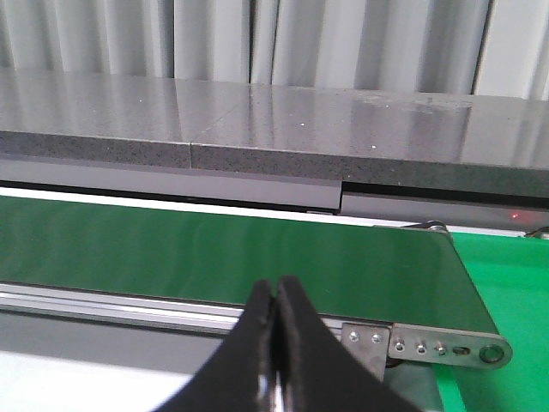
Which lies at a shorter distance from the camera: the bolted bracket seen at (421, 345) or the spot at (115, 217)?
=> The bolted bracket seen at (421, 345).
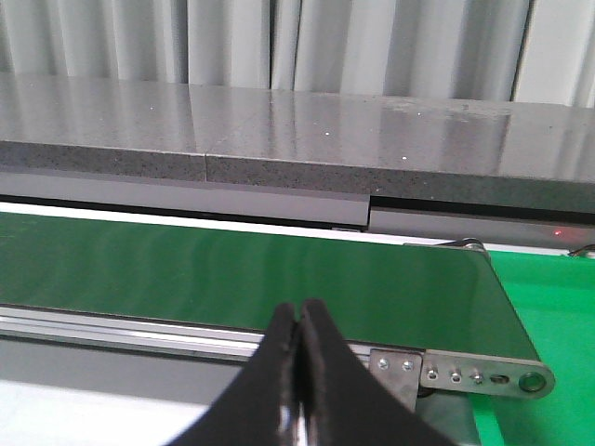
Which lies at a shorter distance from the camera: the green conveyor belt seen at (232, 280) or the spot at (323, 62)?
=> The green conveyor belt seen at (232, 280).
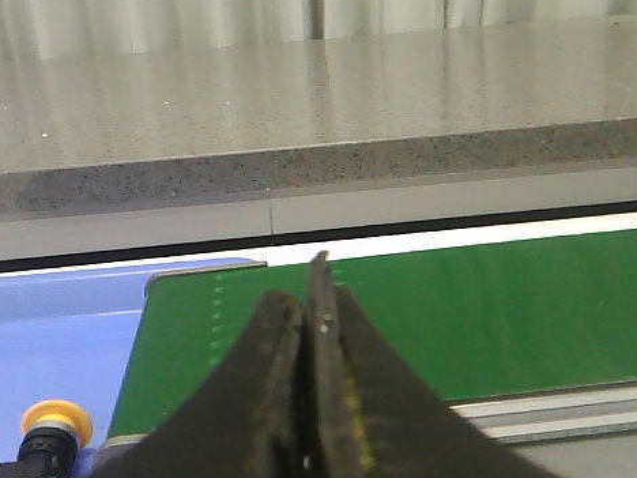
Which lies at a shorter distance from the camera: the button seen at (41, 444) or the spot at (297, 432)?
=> The spot at (297, 432).
